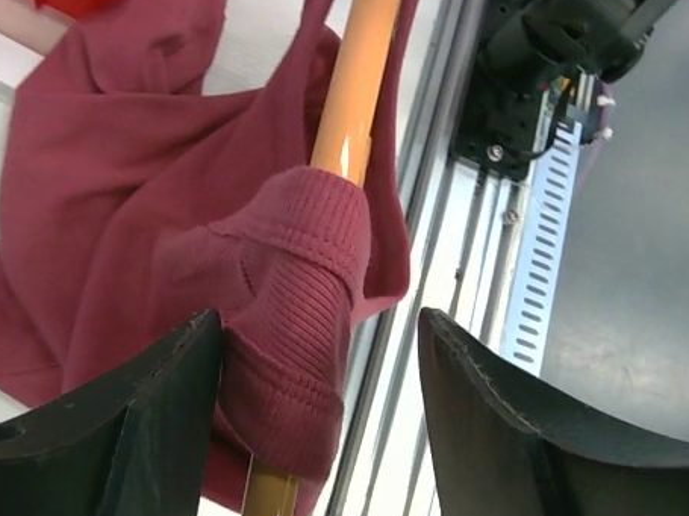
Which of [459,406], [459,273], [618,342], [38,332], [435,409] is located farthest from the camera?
[618,342]

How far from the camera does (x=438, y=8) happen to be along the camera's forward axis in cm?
51.0

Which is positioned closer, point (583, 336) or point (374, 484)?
point (374, 484)

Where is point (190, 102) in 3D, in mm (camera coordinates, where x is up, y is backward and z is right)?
(102, -380, -101)

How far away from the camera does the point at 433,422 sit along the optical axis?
13.2 centimetres

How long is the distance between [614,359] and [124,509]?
486 mm

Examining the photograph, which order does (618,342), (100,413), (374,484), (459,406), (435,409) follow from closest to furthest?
(100,413), (459,406), (435,409), (374,484), (618,342)

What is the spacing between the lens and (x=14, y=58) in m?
0.361

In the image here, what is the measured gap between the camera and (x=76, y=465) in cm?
6.4

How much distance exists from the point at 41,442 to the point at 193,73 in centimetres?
37.7

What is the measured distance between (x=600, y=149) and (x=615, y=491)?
0.538 metres

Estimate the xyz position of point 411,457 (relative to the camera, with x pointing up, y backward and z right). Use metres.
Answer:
(-0.141, -0.421, 0.047)

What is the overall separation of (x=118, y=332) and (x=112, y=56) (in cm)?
16.8

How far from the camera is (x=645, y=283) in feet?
1.707

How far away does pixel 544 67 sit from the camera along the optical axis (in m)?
0.455

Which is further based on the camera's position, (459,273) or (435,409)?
(459,273)

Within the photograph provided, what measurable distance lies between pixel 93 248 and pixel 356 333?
0.620ft

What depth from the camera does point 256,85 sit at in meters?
0.436

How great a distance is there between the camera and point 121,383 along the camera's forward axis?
96mm

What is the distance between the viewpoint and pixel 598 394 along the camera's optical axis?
18.98 inches

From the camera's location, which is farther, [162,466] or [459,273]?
[459,273]

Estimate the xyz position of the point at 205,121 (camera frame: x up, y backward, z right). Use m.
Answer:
(0.090, -0.384, -0.092)

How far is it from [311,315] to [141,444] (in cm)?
5.2
